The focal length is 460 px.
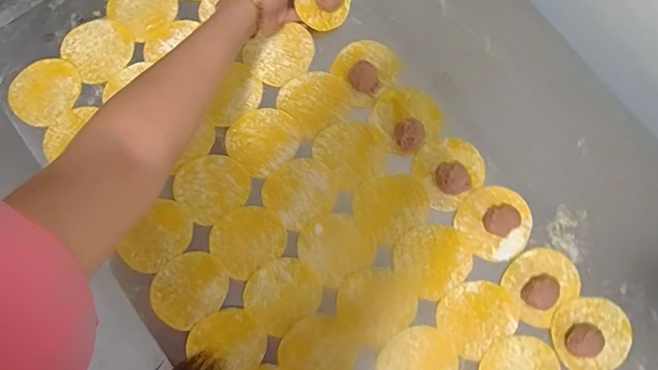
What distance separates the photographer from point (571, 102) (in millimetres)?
592

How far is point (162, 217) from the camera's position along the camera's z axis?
1.713 ft

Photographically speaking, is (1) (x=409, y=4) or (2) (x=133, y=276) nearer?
(2) (x=133, y=276)

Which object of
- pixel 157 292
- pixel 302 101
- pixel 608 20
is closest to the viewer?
pixel 157 292

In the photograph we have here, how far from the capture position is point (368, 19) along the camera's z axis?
0.584 metres

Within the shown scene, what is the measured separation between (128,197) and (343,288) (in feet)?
0.909

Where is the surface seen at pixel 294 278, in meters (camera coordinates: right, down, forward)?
(-0.041, 0.105, 0.525)

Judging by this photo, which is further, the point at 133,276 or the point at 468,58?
the point at 468,58

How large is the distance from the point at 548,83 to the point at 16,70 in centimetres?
65.5

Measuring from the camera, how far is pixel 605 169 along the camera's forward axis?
1.858ft

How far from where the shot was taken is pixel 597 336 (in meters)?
0.529

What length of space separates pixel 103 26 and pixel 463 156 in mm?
467

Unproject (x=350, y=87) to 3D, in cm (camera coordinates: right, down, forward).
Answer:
(2.4, -11.9, 56.3)

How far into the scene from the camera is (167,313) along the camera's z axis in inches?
19.72

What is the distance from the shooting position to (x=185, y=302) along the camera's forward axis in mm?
507

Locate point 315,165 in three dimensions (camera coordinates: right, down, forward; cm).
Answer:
(-1.7, -2.4, 54.7)

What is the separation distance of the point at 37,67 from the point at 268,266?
1.217ft

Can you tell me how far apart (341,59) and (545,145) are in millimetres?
264

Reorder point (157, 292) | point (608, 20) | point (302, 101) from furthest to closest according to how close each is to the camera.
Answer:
point (608, 20) → point (302, 101) → point (157, 292)

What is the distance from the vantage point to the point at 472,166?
56.5 cm

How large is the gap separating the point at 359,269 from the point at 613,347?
286mm

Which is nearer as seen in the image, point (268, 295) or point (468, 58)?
point (268, 295)

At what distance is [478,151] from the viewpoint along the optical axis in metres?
0.569
